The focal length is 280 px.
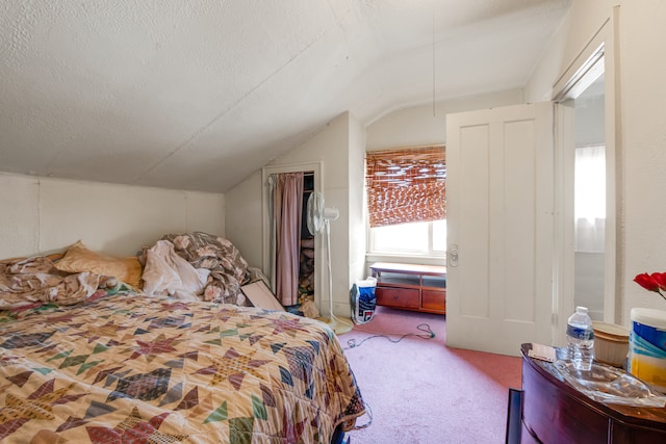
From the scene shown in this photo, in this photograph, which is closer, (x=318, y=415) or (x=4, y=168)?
(x=318, y=415)

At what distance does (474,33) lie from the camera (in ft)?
7.34

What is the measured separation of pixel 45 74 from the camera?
4.85ft

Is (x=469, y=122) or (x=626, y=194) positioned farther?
(x=469, y=122)

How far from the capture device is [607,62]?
1.40 m

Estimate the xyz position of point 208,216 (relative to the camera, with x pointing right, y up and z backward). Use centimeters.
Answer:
(-168, 7, -373)

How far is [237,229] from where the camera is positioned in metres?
3.87

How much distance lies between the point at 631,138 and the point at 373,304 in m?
2.53

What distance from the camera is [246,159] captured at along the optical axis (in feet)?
10.7

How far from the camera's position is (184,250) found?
2895mm

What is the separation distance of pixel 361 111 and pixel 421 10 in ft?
4.96

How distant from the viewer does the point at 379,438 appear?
1.54 metres

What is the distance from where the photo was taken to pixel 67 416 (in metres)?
0.75

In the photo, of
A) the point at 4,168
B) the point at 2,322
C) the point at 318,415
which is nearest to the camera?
the point at 318,415

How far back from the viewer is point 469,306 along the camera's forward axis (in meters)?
2.50

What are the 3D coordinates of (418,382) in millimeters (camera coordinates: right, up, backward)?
(640, -1194, -2057)

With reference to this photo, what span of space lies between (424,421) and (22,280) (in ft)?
9.05

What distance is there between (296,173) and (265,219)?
746mm

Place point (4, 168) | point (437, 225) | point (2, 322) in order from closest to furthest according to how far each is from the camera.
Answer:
point (2, 322), point (4, 168), point (437, 225)

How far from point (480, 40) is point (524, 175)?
120 centimetres

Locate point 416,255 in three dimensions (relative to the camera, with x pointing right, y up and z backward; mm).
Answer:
(1141, -454, -3760)

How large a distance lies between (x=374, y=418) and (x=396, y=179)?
2.78 metres

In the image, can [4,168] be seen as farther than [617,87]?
Yes
